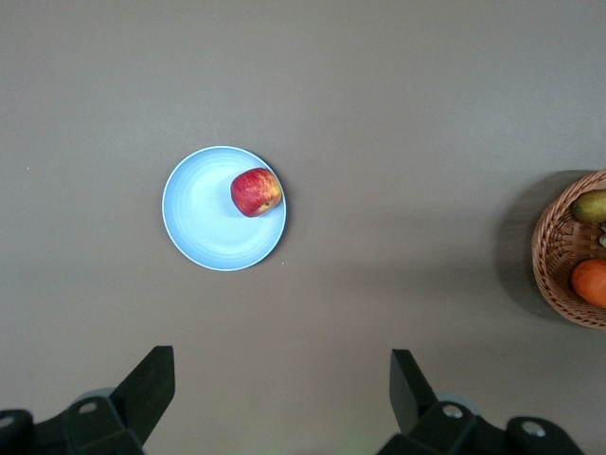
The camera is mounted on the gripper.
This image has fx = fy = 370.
### need width of the red-and-yellow apple
[A] 0.033 meters
[B] 0.071 meters
[B] 0.071 meters

### If I drew a straight line from the light blue plate at x=204, y=213 to the orange fruit at x=589, y=281, how long would it be?
[A] 0.591 meters
[B] 0.315 meters
[C] 2.079 meters
[D] 1.108 meters
[A] 0.591 meters

### What's the distance to the oval brown basket from the camera position?
[A] 0.313 meters
[B] 0.183 meters
[C] 0.537 meters
[C] 0.537 meters

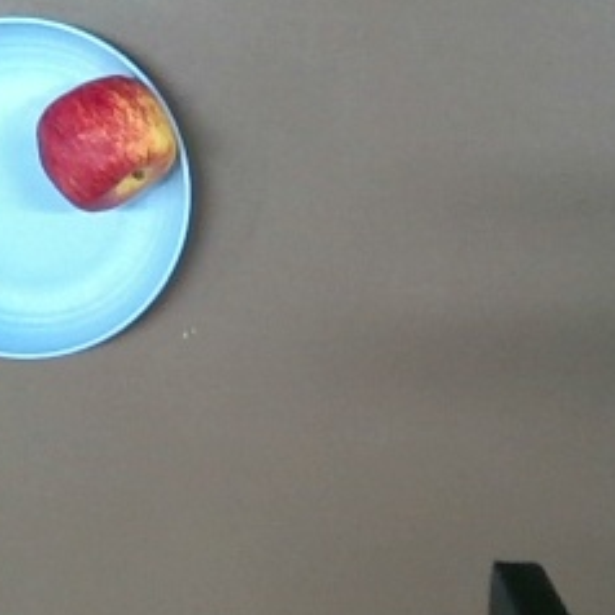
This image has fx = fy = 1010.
### need width of the apple
[A] 0.137 meters
[B] 0.524 meters
[C] 0.268 meters
[D] 0.070 meters
[D] 0.070 meters

### What's the distance to the apple from the camera position?
[A] 0.989 meters
[B] 1.867 meters
[C] 3.526 meters
[D] 0.524 meters
[D] 0.524 meters

